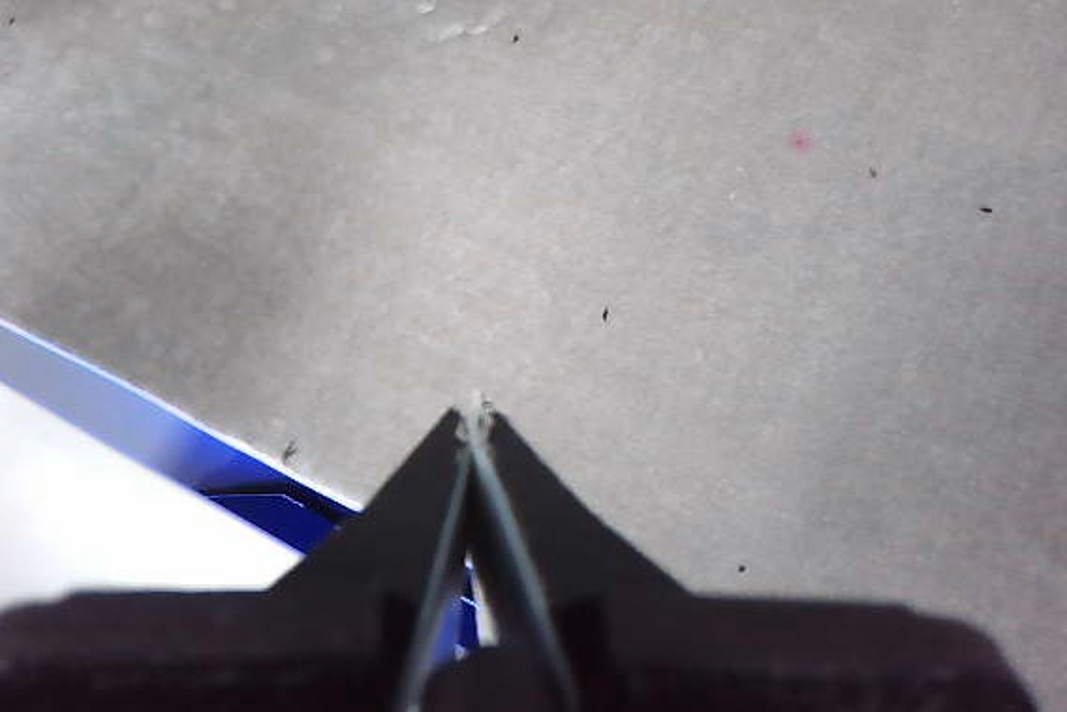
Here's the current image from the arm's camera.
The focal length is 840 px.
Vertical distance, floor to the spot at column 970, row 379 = 0 centimeters
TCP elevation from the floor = 26 centimeters
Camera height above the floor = 39 centimeters
